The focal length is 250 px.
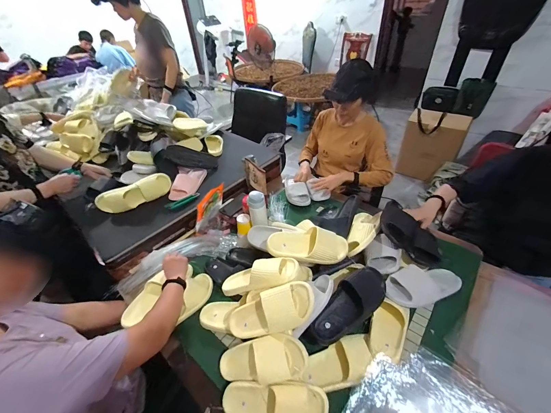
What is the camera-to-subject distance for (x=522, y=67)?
1.503m

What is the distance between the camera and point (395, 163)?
81.38 inches

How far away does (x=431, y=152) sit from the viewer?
1.854 metres

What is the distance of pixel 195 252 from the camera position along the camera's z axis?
0.990m

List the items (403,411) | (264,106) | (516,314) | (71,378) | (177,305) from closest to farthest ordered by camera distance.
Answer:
(71,378)
(403,411)
(177,305)
(516,314)
(264,106)

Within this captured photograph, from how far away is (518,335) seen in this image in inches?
32.30

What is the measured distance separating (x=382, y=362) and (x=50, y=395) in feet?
2.250

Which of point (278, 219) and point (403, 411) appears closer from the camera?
point (403, 411)

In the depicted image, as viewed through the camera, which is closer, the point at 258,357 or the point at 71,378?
the point at 71,378

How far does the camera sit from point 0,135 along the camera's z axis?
913 millimetres

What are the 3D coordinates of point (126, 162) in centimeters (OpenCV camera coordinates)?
(-69.8, -20.7, 117.0)

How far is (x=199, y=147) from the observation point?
4.522 feet

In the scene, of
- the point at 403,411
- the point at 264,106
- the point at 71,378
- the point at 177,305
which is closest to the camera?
the point at 71,378

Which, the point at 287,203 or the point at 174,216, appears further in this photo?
the point at 287,203

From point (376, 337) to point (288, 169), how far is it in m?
2.033

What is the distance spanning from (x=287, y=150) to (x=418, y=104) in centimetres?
125.2

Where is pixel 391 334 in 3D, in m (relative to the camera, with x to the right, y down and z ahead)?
(0.310, 0.341, 0.667)

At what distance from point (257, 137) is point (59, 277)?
1.325 meters

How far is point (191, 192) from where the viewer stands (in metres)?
1.126

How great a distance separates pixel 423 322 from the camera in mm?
710

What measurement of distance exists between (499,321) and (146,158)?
1.560 metres

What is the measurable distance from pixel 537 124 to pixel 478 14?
767 millimetres

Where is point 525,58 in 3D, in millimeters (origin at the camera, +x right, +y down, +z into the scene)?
(1482, -880, 1485)
